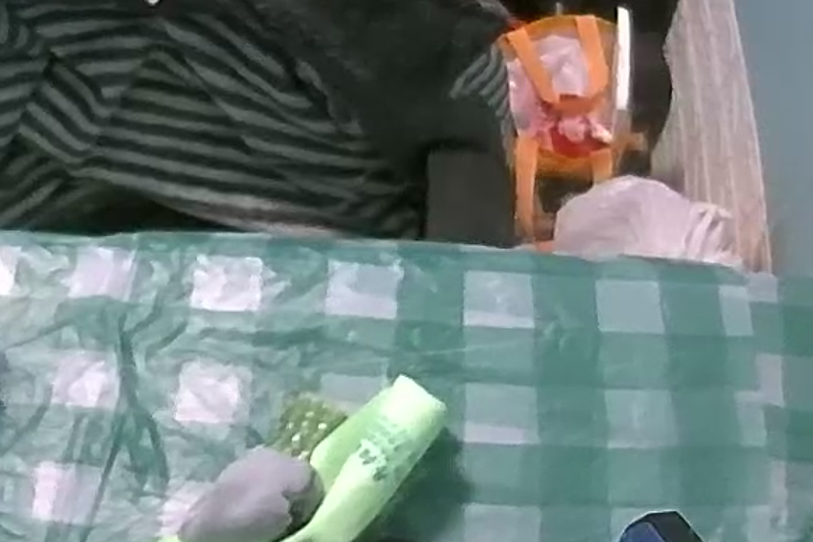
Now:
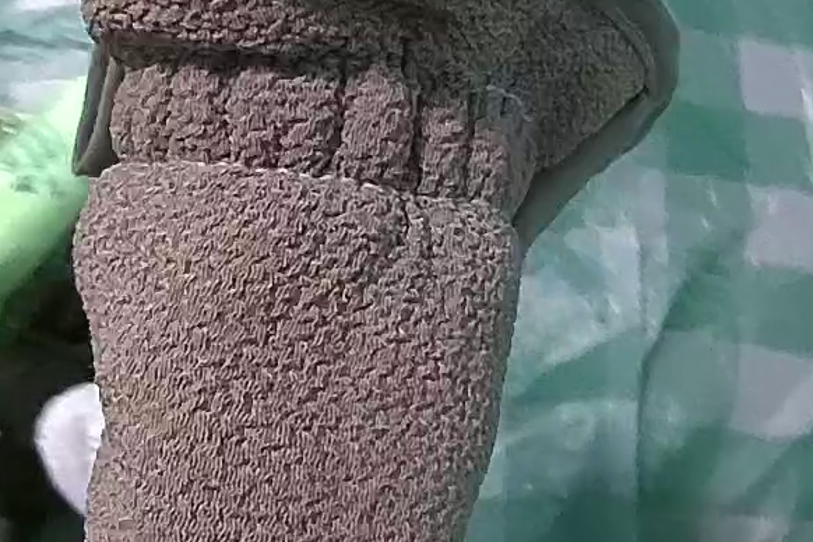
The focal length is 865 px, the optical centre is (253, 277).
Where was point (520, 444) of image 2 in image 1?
out of view
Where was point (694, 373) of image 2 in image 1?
out of view
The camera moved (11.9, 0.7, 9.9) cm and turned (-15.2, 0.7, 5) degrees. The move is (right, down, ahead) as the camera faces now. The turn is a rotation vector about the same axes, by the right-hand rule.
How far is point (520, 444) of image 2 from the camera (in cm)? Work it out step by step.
In image 1: out of view, so can't triangulate
Estimated depth ≈ 26.1 cm
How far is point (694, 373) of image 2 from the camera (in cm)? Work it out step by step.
In image 1: out of view, so can't triangulate
Estimated depth ≈ 25.6 cm
